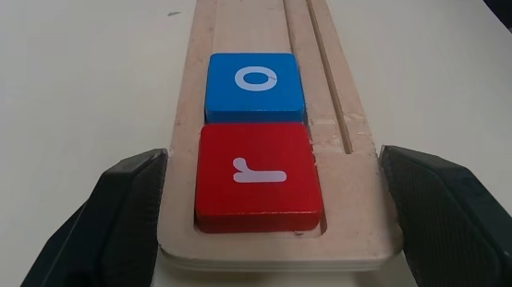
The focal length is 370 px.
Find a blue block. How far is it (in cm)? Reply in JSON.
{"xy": [252, 88], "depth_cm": 11.8}
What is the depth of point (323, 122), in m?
0.117
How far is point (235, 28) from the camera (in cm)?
16.1
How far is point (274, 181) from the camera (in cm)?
9.0
